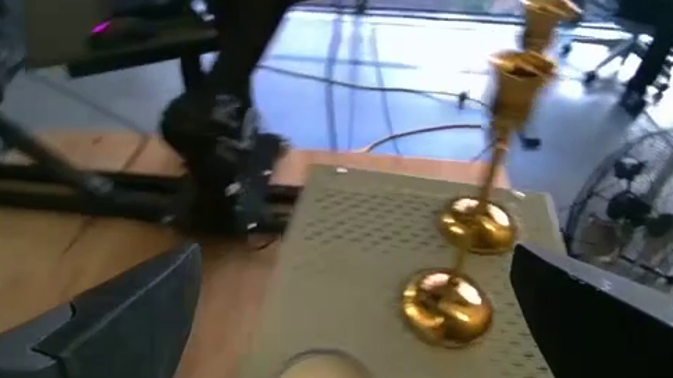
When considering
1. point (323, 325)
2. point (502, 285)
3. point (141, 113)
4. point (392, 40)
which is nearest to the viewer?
point (323, 325)

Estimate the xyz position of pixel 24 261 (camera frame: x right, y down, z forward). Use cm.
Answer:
(-38.4, 9.0, 53.9)

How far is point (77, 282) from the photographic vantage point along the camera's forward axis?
1.705 ft

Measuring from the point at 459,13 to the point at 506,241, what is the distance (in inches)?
136.07

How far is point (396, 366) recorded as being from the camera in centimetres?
30.0

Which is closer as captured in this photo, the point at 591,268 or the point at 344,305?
the point at 591,268

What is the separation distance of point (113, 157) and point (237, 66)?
313 mm

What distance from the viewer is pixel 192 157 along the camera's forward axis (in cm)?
52.6

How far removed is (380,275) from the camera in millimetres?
356

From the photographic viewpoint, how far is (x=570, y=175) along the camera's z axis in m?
2.127

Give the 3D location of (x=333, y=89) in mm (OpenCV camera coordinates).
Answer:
(-23, -596, 2696)

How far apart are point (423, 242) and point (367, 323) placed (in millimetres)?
94

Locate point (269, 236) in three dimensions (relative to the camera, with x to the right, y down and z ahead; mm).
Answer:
(-89, 63, 589)

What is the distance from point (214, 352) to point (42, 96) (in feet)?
7.761

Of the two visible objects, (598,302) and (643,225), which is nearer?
(598,302)

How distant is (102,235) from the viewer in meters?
0.576

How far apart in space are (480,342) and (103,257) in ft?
1.487

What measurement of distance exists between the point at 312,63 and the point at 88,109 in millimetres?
1383

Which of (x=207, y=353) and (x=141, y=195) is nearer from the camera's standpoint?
(x=207, y=353)

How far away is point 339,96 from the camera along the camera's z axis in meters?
2.643

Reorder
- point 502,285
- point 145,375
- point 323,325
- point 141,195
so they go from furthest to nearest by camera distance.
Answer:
point 141,195
point 502,285
point 323,325
point 145,375

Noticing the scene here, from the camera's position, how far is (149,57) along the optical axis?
894mm

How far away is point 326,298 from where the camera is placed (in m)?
0.338
